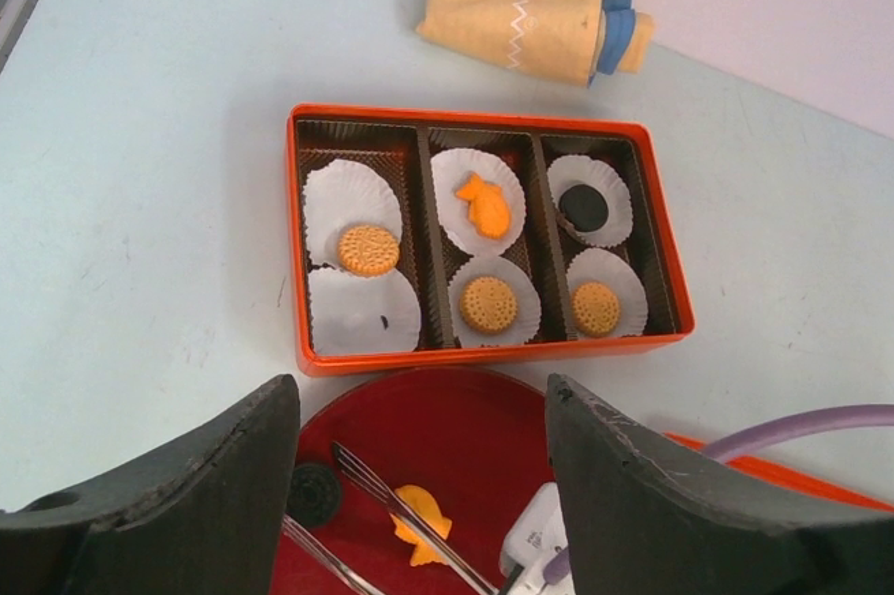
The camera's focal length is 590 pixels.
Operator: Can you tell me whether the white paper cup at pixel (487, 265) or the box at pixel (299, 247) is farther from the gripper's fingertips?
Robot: The white paper cup.
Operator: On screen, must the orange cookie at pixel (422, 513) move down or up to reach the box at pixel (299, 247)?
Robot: Up.
